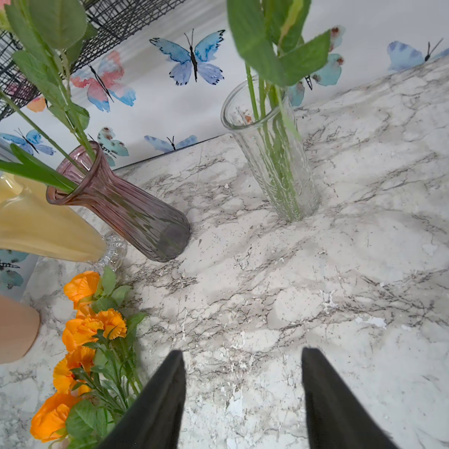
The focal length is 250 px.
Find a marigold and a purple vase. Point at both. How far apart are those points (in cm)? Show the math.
Marigold: pixel (52, 415), depth ≈ 38.5 cm
Purple vase: pixel (146, 222), depth ≈ 39.4 cm
Gap across the image ≈ 31.2 cm
Depth gap = 39.4 − 38.5 = 0.9 cm
Distance = √(gap across the image² + depth gap²) = √(31.2² + 0.9²) = 31.2 cm
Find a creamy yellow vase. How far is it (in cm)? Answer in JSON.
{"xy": [14, 220], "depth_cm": 37.0}
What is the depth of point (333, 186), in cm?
40.6
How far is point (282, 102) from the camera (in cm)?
25.6
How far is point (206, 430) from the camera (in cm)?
32.9
